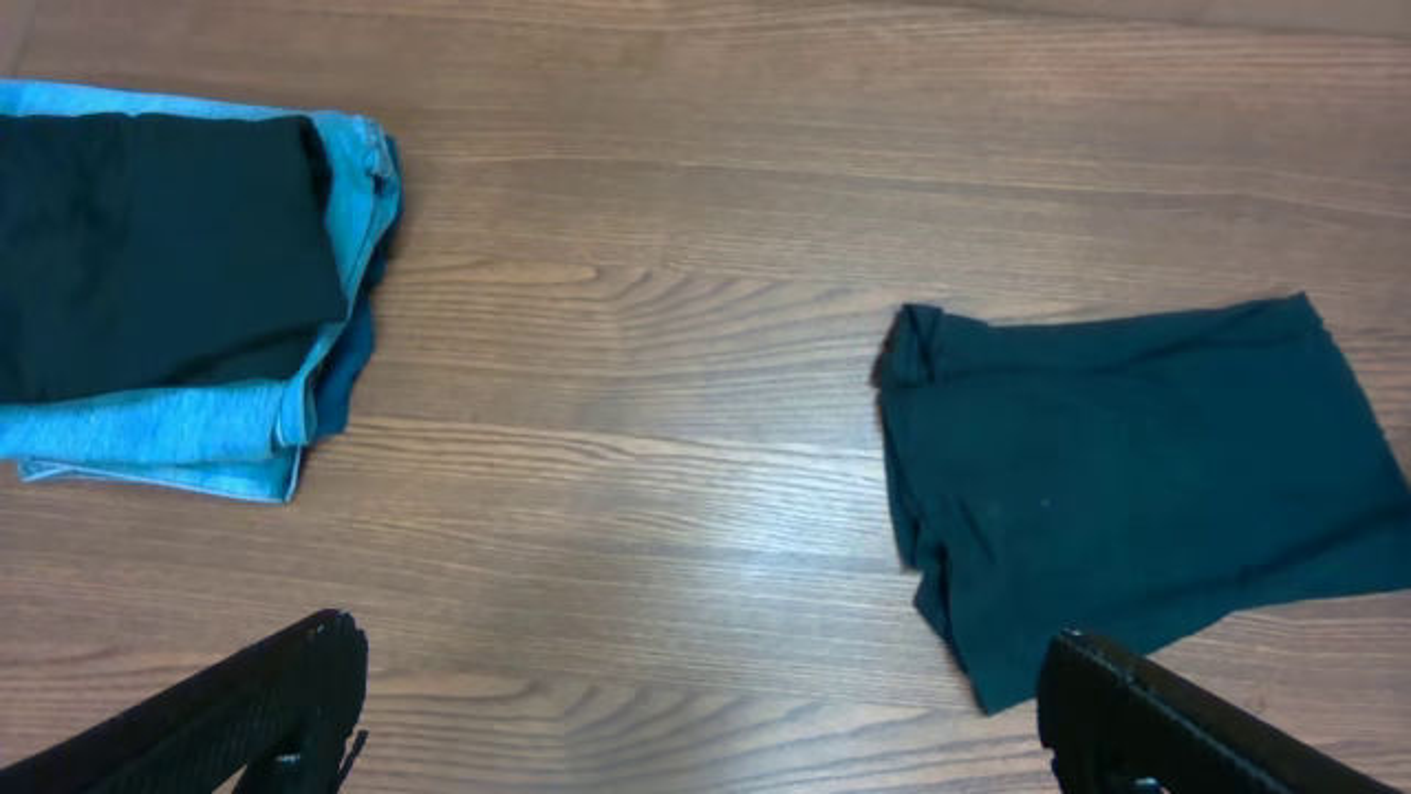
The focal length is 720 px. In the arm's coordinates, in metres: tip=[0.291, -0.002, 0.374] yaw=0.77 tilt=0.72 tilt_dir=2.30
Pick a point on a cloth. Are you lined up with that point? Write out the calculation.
Cloth: pixel (208, 440)
Going straight down, the gripper lands at: (684, 602)
Gap right in the image ≈ -0.286 m
Gap up in the image ≈ 0.091 m
Image right, in the arm's axes = (cos(yaw), sin(yaw)) = (cos(0.77), sin(0.77)) = (0.718, 0.696)
Image up, in the arm's axes = (-sin(yaw), cos(yaw)) = (-0.696, 0.718)
Move = gap right × image right + gap up × image up = -0.286 × (0.718, 0.696) + 0.091 × (-0.696, 0.718) = (-0.269, -0.134) m
Goal = tip + move = (0.291, -0.002) + (-0.269, -0.134) = (0.022, -0.136) m
Length of the move = √((-0.269)² + (-0.134)²) = 0.301 m
Lined up (within 0.02 m)? 0.301 ≥ 0.02, so no
